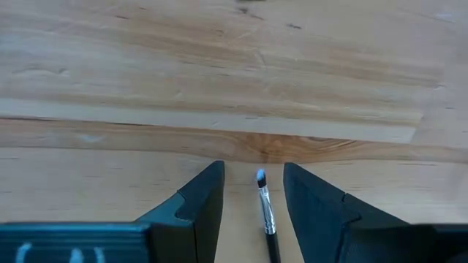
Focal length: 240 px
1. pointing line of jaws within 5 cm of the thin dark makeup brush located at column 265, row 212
yes
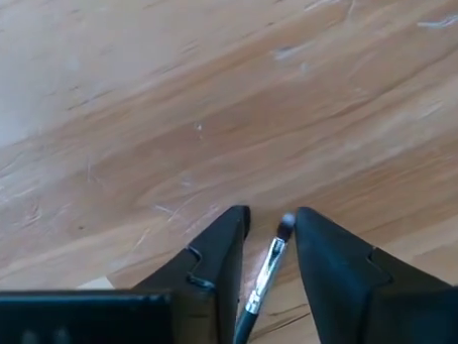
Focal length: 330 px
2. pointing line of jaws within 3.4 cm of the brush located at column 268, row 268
yes
